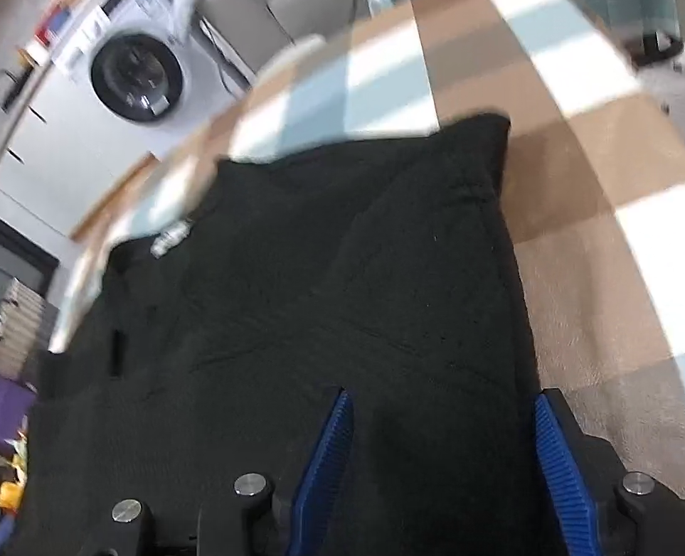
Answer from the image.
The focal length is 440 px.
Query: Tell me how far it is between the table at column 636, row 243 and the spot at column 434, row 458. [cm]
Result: 10.5
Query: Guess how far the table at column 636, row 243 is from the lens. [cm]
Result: 13.0
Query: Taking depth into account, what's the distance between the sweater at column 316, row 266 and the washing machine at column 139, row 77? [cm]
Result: 196.0
